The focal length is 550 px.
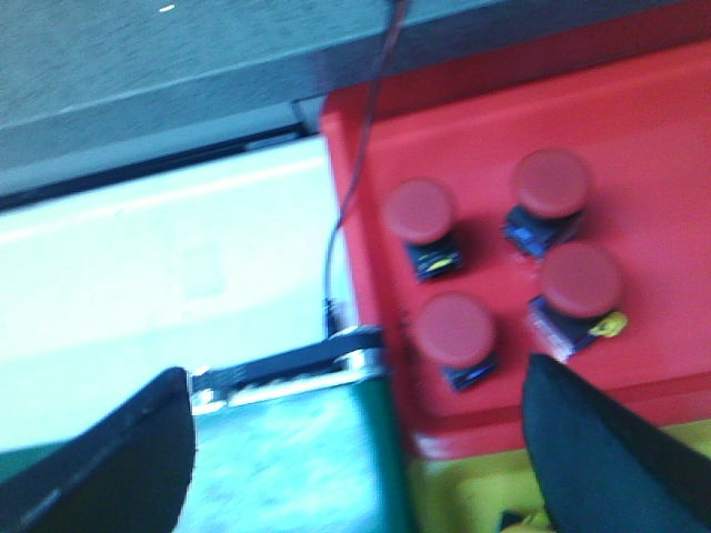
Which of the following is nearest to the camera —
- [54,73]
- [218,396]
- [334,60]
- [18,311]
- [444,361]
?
[444,361]

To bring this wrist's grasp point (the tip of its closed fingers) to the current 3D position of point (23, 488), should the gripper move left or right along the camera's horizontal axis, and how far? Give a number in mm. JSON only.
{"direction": "left", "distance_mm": 45}

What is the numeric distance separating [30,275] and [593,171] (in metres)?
0.405

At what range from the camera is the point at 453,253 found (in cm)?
31.1

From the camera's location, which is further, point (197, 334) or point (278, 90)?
point (197, 334)

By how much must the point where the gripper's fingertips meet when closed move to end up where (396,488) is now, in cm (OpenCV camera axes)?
(1.7, 7.4, 13.2)

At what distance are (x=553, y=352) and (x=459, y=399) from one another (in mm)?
61

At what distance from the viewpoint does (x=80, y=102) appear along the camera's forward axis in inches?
13.15

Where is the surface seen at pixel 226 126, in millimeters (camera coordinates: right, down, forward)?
(-89, -91, 389)

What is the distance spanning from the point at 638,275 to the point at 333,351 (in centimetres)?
18.7

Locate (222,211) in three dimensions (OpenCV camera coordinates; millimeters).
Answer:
(-94, -31, 400)

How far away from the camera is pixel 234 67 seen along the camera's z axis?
32.1 centimetres

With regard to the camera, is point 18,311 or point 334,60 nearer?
point 334,60

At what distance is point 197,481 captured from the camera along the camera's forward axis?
26.3 centimetres

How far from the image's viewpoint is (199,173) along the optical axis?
1.363 feet

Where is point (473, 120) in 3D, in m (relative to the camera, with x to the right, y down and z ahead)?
(0.085, -0.093, 0.381)

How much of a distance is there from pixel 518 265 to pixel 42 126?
307mm

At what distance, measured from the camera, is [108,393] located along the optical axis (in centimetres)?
36.5

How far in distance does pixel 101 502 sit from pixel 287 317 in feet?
0.937

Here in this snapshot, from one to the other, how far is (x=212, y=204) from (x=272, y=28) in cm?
13.7

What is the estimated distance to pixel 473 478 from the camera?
0.300 meters

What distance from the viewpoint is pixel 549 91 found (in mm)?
377

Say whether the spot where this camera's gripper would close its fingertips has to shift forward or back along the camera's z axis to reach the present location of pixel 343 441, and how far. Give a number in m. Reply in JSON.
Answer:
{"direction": "forward", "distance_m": 0.141}

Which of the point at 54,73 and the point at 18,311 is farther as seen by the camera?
the point at 18,311

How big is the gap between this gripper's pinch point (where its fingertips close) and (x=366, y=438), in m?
0.150

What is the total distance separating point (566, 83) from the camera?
1.235 feet

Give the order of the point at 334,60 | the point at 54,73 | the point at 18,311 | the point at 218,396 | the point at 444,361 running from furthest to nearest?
the point at 18,311
the point at 54,73
the point at 334,60
the point at 218,396
the point at 444,361
